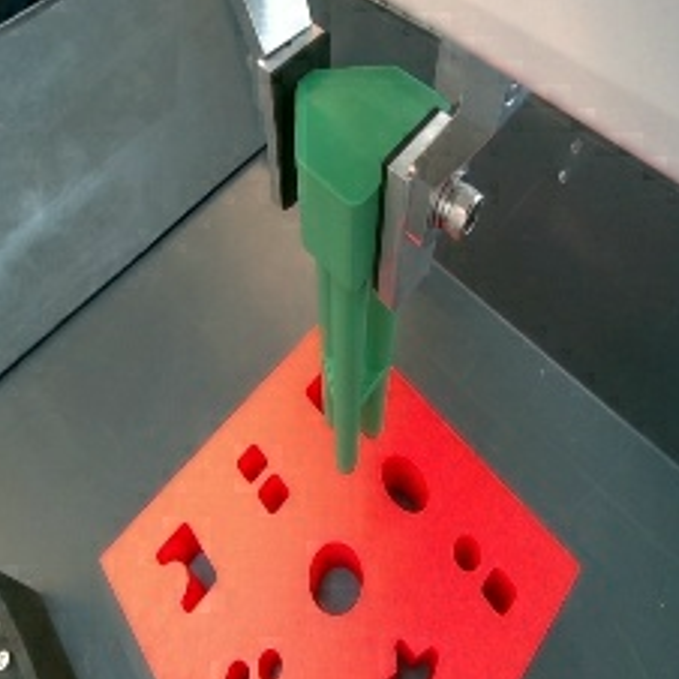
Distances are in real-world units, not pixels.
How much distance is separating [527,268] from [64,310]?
17.52 inches

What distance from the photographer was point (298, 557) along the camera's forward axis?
31.4 cm

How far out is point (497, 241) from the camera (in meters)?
0.417

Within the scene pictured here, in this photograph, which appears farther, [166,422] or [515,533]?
[166,422]

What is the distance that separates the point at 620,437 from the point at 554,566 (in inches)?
5.41

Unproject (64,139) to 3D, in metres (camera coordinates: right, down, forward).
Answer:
(-0.279, -0.152, 0.458)

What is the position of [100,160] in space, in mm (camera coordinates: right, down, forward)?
(-250, -141, 476)

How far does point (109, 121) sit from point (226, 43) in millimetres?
152

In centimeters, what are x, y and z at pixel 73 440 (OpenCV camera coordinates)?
(-23.8, 6.8, 41.1)

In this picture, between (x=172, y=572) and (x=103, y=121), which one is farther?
(x=103, y=121)

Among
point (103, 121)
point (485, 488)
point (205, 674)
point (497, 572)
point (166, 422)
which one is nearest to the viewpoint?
point (205, 674)

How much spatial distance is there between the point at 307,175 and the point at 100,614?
0.342m

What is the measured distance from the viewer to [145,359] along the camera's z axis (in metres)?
0.444

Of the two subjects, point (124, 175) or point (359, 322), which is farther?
point (124, 175)

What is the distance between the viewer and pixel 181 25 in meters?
0.505

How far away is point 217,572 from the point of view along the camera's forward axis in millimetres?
312

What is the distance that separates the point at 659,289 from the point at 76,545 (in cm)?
46.4

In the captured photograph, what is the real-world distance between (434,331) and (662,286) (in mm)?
179

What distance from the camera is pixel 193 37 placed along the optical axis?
0.513 metres

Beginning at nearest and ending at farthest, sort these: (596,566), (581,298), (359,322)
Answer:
(359,322) → (596,566) → (581,298)

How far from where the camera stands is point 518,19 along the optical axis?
0.221ft

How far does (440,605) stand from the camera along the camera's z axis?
29.9 centimetres

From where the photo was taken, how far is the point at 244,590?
30.6cm
